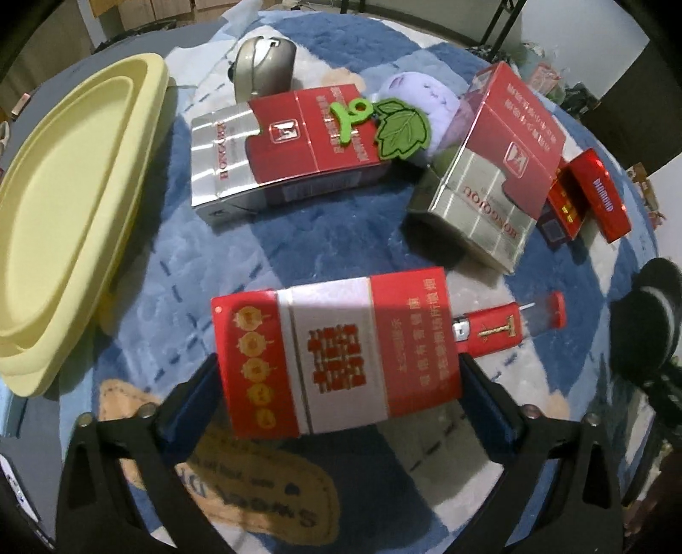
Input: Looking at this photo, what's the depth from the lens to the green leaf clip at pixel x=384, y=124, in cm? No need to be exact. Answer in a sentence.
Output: In this image, the depth of the green leaf clip at pixel x=384, y=124 is roughly 10cm.
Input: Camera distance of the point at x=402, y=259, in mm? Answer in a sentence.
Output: The camera sees the point at x=402, y=259 at a depth of 116mm.
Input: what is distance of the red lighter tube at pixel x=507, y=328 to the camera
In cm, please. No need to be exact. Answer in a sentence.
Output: The depth of the red lighter tube at pixel x=507, y=328 is 11cm.
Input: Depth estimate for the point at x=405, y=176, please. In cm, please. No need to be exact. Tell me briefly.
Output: The camera is separated from the point at x=405, y=176 by 12cm.
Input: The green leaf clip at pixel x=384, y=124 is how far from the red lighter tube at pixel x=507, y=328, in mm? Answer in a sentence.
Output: The actual distance between the red lighter tube at pixel x=507, y=328 and the green leaf clip at pixel x=384, y=124 is close to 110mm.
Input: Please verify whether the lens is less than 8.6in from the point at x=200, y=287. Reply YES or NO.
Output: YES.
